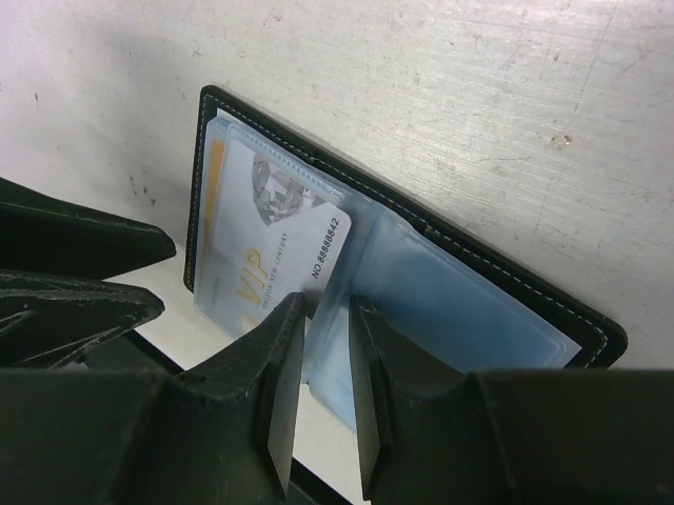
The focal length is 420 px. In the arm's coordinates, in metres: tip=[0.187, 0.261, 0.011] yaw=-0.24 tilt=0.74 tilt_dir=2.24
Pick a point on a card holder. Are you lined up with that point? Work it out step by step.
Card holder: at (476, 309)
Where the gripper would land, going straight down: (326, 303)
Offset right in the image ≈ 0.052 m
Offset up in the image ≈ 0.016 m
Image right, in the arm's axes = (cos(yaw), sin(yaw)) = (cos(-0.24), sin(-0.24)) = (0.971, -0.238)
Image up, in the arm's axes = (-sin(yaw), cos(yaw)) = (0.238, 0.971)
Move = offset right × image right + offset up × image up = 0.052 × (0.971, -0.238) + 0.016 × (0.238, 0.971) = (0.054, 0.003) m
New position = tip + move = (0.187, 0.261) + (0.054, 0.003) = (0.241, 0.264) m
Length of the move = √(0.054² + 0.003²) = 0.054 m
Lined up (within 0.02 m)? 0.054 ≥ 0.02, so no
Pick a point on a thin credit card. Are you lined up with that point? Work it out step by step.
Thin credit card: at (272, 239)
Where the gripper would land, going straight down: (326, 303)
Offset right in the image ≈ -0.021 m
Offset up in the image ≈ 0.020 m
Image right, in the arm's axes = (cos(yaw), sin(yaw)) = (cos(-0.24), sin(-0.24)) = (0.971, -0.238)
Image up, in the arm's axes = (-sin(yaw), cos(yaw)) = (0.238, 0.971)
Move = offset right × image right + offset up × image up = -0.021 × (0.971, -0.238) + 0.020 × (0.238, 0.971) = (-0.016, 0.024) m
New position = tip + move = (0.187, 0.261) + (-0.016, 0.024) = (0.171, 0.285) m
Length of the move = √((-0.016)² + 0.024²) = 0.029 m
Lined up (within 0.02 m)? 0.029 ≥ 0.02, so no
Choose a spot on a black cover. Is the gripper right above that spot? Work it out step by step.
Black cover: at (602, 339)
Where the gripper would land, going straight down: (326, 303)
Offset right in the image ≈ 0.082 m
Offset up in the image ≈ 0.017 m (measured in the arm's xy plane; from this camera angle, the point appears below the landing spot)
Image right, in the arm's axes = (cos(yaw), sin(yaw)) = (cos(-0.24), sin(-0.24)) = (0.971, -0.238)
Image up, in the arm's axes = (-sin(yaw), cos(yaw)) = (0.238, 0.971)
Move = offset right × image right + offset up × image up = 0.082 × (0.971, -0.238) + 0.017 × (0.238, 0.971) = (0.084, -0.003) m
New position = tip + move = (0.187, 0.261) + (0.084, -0.003) = (0.271, 0.258) m
Length of the move = √(0.084² + (-0.003)²) = 0.084 m
Lined up (within 0.02 m)? 0.084 ≥ 0.02, so no
